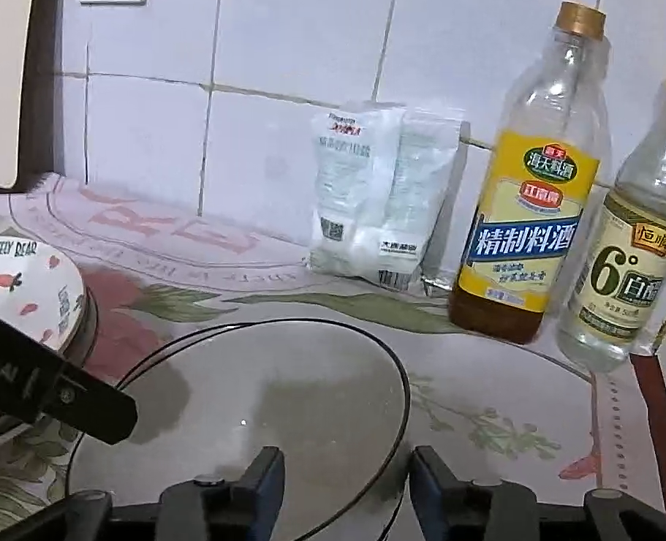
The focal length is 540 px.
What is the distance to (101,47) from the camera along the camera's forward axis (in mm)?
485

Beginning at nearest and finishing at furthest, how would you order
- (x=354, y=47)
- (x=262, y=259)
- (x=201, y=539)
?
1. (x=201, y=539)
2. (x=354, y=47)
3. (x=262, y=259)

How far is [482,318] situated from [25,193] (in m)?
0.476

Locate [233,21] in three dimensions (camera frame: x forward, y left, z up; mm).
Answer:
(438, 86, 220)

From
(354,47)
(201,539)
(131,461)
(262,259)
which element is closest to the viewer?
(201,539)

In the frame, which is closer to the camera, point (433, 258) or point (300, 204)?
point (433, 258)

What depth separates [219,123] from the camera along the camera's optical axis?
485mm

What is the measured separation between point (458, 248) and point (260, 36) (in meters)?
0.247

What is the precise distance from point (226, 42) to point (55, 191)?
0.246 m

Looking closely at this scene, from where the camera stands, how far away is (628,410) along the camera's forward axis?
357 mm

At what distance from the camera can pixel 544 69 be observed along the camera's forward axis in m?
0.349

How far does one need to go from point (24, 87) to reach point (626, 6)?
55.3 centimetres

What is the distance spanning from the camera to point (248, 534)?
0.091 meters

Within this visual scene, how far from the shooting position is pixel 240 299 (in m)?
0.407

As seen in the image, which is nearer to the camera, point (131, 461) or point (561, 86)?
point (131, 461)

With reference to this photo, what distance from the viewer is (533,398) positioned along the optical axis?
1.166 ft

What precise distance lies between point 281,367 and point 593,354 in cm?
30.2

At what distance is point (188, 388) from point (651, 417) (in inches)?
13.56

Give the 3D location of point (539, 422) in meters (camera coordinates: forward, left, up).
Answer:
(0.335, -0.138, -0.099)

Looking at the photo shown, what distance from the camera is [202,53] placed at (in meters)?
0.459

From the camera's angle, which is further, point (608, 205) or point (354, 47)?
point (354, 47)

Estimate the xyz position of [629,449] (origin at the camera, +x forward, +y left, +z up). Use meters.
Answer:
(0.321, -0.205, -0.118)

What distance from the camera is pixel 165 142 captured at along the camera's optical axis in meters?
0.510
